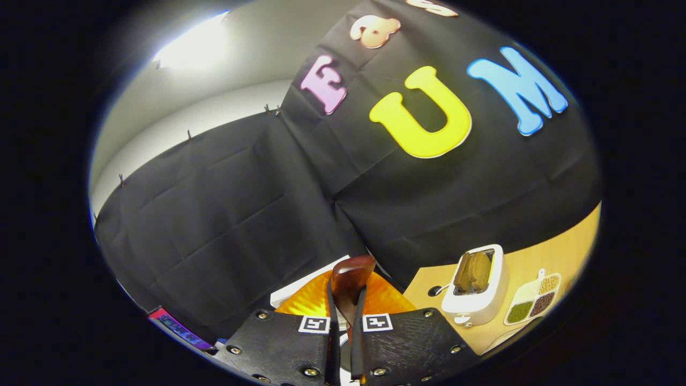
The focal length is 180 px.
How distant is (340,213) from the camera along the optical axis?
0.941 meters

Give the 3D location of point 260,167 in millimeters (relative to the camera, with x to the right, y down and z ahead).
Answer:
(-540, -207, 1015)

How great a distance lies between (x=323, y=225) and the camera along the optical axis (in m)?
0.970

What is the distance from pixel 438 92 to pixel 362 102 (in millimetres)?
348

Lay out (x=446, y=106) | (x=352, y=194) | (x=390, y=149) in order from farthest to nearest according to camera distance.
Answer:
(x=352, y=194)
(x=390, y=149)
(x=446, y=106)

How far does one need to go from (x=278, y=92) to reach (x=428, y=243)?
2965 mm

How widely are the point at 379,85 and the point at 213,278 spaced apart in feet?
4.795

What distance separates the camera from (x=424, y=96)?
452mm

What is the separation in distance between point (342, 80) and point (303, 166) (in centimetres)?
57.7

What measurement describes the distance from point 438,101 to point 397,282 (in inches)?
40.88

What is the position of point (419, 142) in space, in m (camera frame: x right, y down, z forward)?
(0.263, -0.212, 0.540)

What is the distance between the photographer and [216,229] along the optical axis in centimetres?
81.7

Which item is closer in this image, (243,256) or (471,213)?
(471,213)

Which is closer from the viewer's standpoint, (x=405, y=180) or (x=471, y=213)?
(x=471, y=213)

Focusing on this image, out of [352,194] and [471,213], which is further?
[352,194]

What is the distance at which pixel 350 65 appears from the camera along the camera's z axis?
1.995ft

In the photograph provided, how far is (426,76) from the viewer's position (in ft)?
1.319

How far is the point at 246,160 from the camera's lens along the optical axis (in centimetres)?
97.7

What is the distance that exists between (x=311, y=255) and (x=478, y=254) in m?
0.977

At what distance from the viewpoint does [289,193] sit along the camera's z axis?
105.8cm

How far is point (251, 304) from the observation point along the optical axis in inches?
31.31

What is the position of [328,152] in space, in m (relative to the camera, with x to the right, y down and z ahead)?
(-0.080, -0.250, 0.855)

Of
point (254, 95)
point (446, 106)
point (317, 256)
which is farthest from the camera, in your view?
point (254, 95)
